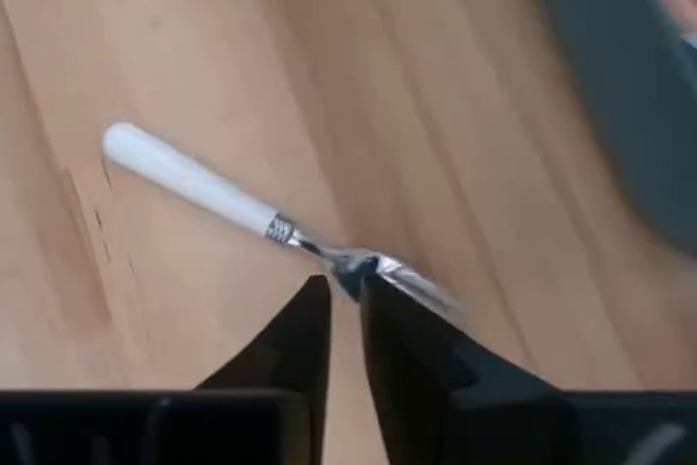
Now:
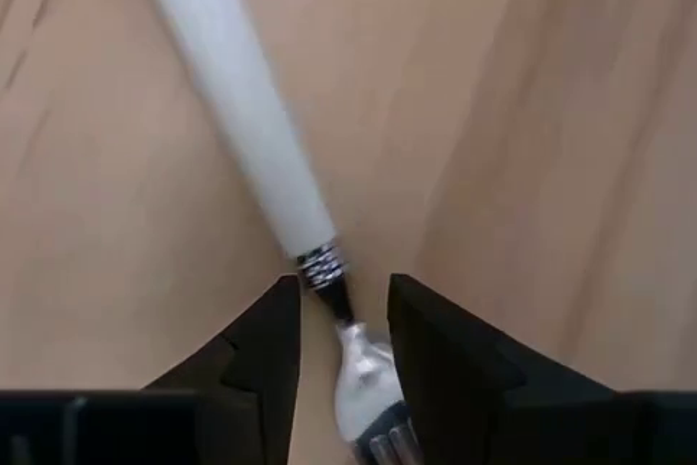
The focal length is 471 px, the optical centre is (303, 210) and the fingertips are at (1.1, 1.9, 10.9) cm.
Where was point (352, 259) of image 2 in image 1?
[298, 221]
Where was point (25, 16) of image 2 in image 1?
[95, 227]
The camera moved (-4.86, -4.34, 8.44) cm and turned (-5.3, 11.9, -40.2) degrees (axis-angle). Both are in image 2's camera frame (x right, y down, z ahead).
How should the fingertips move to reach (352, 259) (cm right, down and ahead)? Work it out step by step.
Same point in image 1: (298, 221)
Lens distortion: small
Without the rotation = (298, 221) rotated by (5.3, -11.9, 40.2) degrees = (215, 141)
Parallax in x = 215 - 352 = -137 px
Pixels from centre = 215 - 303 = -88 px
Depth = (focal length * move right - pixels from centre * move ahead) / parallax = (471 * (-4.86) - (-88) * 8.44) / (-137) = (-2289.06 - (-742.72)) / (-137) = -1546.34 / (-137) = 11.3 cm
Right of the camera = (x - centre x) * depth / focal length = (352 - 303) * 11.3 / 471 = 1.2 cm
Down from the camera = (y - centre y) * depth / focal length = (259 - 210) * 11.3 / 471 = 1.2 cm
From the fingertips = (right, down, depth) - fingertips = (1.2, 1.2, 11.3) - (1.1, 1.9, 10.9) = (0.1, -0.7, 0.4) cm
Between the fingers? maybe
